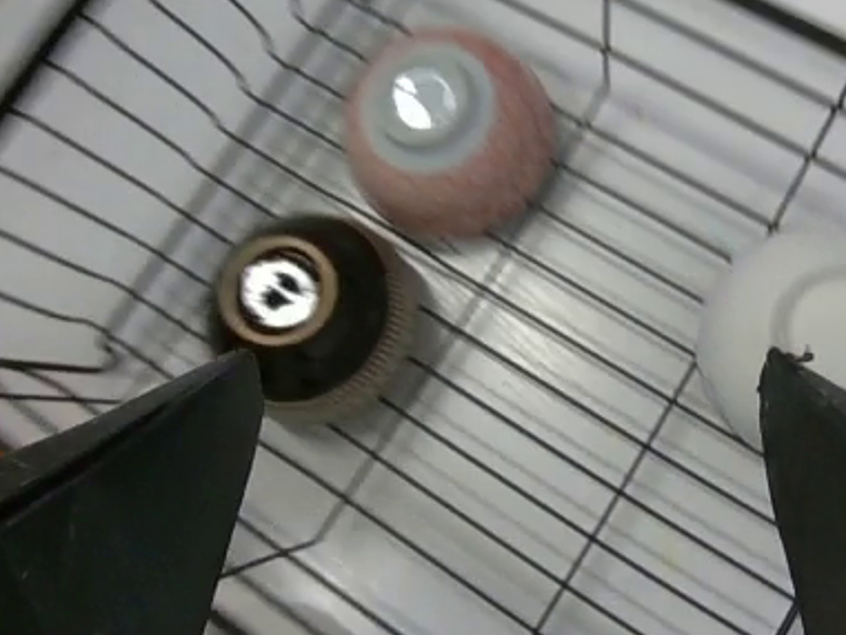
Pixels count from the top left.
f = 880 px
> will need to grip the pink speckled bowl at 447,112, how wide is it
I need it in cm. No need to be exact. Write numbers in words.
eleven centimetres
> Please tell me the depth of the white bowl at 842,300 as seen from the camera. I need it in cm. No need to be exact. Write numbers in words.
thirty-seven centimetres
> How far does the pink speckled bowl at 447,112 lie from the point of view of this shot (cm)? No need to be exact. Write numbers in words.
forty-three centimetres
